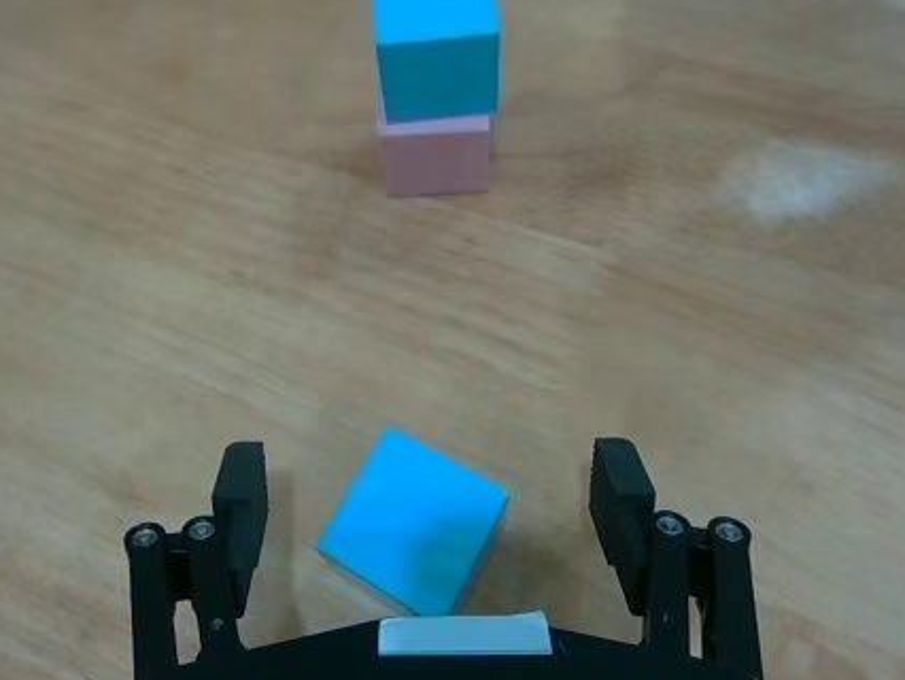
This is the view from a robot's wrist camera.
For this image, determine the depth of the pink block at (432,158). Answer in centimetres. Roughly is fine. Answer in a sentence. Looking through the camera, the pink block at (432,158) is about 23 centimetres away.
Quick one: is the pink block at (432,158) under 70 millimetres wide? Yes.
